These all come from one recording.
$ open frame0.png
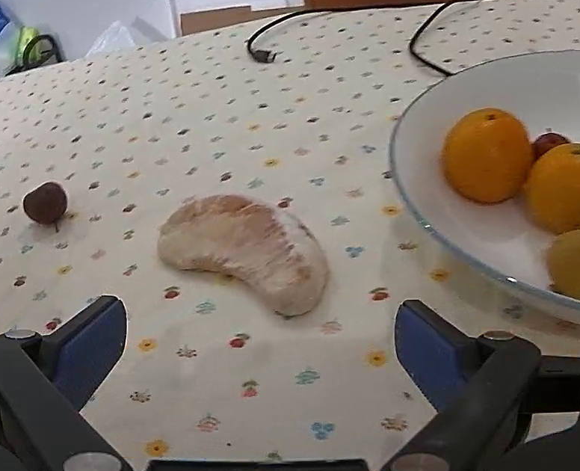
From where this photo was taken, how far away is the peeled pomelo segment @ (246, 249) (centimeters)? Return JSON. {"value_cm": 23.0}
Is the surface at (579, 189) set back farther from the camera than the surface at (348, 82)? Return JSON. {"value": false}
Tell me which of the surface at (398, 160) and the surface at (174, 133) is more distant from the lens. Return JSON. {"value": "surface at (174, 133)"}
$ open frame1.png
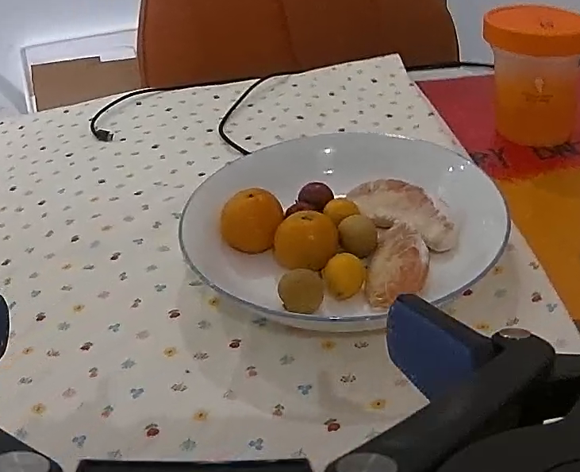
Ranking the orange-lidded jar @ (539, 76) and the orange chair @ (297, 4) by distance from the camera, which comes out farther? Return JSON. {"value": "orange chair"}
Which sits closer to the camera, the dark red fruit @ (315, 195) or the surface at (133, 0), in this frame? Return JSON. {"value": "dark red fruit @ (315, 195)"}
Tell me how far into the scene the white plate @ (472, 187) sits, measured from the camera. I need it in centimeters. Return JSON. {"value_cm": 38.1}
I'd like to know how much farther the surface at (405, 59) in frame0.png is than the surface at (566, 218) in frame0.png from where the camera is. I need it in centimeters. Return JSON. {"value_cm": 19.2}
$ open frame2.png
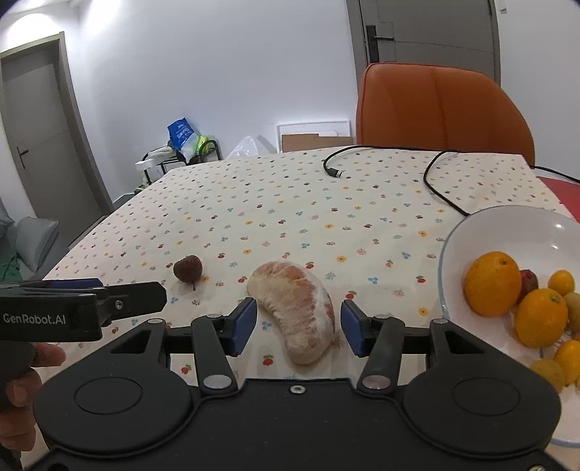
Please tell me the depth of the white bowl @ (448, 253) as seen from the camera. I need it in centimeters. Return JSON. {"value_cm": 15.1}
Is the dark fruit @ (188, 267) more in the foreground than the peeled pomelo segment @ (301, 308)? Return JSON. {"value": false}
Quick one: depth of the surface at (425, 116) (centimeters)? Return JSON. {"value_cm": 48.3}
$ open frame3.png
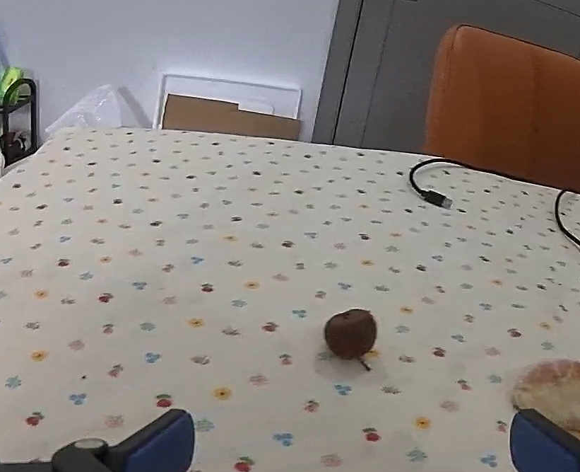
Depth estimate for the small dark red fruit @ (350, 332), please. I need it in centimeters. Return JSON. {"value_cm": 23.9}
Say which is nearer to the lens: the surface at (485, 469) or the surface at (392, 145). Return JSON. {"value": "surface at (485, 469)"}
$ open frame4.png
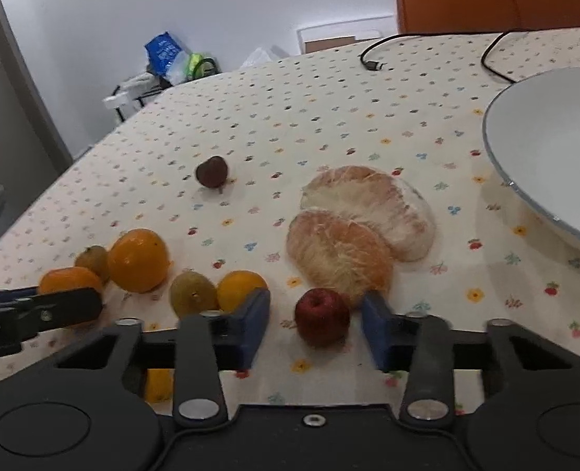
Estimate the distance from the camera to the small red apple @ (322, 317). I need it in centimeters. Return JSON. {"value_cm": 15.4}
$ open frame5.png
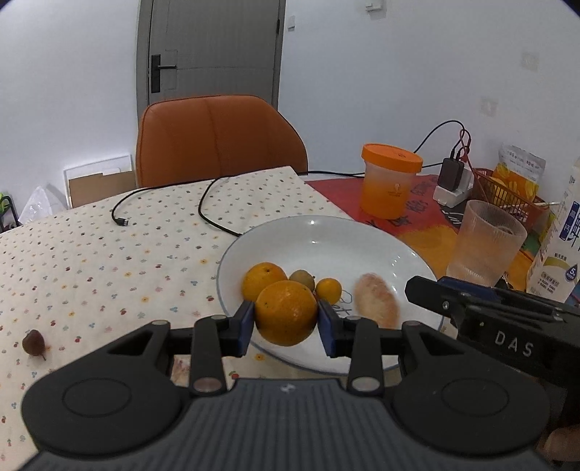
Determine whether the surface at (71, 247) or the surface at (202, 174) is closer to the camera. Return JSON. {"value": "surface at (71, 247)"}
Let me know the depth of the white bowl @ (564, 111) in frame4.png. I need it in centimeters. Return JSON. {"value_cm": 20.1}
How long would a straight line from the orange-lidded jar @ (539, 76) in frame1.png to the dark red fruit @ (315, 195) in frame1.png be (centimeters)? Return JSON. {"value_cm": 22.2}
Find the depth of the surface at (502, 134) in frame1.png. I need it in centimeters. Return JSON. {"value_cm": 51.2}
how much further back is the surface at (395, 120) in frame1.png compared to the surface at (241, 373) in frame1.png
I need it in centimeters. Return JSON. {"value_cm": 23.8}
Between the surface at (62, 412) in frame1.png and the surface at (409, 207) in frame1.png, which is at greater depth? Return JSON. {"value": "surface at (409, 207) in frame1.png"}
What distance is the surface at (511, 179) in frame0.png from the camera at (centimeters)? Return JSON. {"value_cm": 22.3}
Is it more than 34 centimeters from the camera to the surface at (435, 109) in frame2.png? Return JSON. {"value": true}
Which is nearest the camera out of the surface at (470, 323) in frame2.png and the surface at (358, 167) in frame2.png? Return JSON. {"value": "surface at (470, 323) in frame2.png"}
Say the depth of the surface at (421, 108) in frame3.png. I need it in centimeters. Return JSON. {"value_cm": 165.2}
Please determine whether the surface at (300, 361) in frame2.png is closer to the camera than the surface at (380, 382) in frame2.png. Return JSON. {"value": false}
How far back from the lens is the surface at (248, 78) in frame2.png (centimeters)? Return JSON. {"value_cm": 145.1}
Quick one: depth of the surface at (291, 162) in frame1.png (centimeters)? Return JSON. {"value_cm": 43.3}
